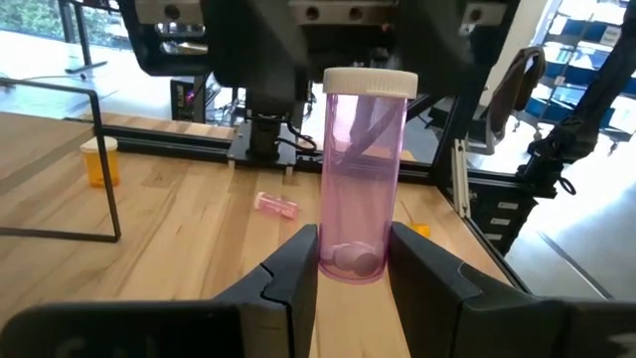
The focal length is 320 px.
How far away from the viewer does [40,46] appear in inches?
147.06

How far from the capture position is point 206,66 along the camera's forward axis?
15.3 cm

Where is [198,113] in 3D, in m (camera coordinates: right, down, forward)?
(-0.716, -0.397, 1.866)

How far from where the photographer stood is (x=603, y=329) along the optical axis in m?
0.035

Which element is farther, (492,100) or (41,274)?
(492,100)

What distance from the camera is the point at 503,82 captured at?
2.026 m

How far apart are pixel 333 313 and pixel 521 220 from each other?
56.9 centimetres

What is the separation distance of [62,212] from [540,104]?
4299 millimetres

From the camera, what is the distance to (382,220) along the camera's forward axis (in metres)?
0.095

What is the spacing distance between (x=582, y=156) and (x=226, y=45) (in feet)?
2.501

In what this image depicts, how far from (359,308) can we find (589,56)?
4381mm

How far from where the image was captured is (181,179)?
53.1 cm

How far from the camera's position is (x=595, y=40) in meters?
3.340

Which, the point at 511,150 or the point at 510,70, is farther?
the point at 511,150

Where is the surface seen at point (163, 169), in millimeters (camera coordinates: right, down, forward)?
(-269, -21, 547)

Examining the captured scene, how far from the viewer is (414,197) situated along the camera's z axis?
61.1 centimetres

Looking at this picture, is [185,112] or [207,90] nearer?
[207,90]

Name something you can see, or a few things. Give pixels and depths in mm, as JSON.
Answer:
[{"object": "white cap", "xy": [371, 83], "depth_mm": 82}]
